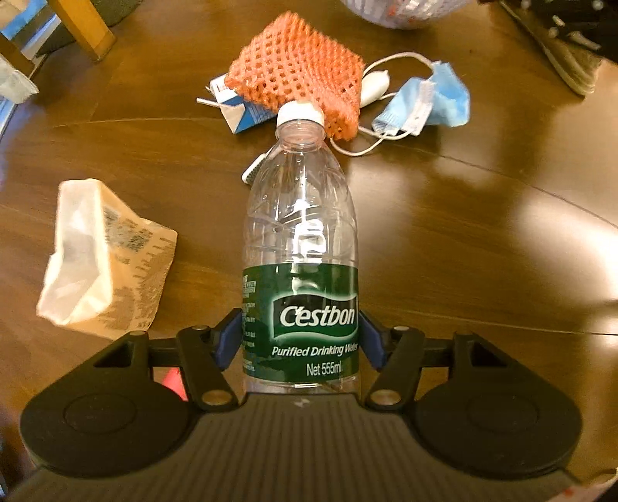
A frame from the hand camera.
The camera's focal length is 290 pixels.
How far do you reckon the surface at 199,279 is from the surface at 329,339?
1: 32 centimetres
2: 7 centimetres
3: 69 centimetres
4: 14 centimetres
4
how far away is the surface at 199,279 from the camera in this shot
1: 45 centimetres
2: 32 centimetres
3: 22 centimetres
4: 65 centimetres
3
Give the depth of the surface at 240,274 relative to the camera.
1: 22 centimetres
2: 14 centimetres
1
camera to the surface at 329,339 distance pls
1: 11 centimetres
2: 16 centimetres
1
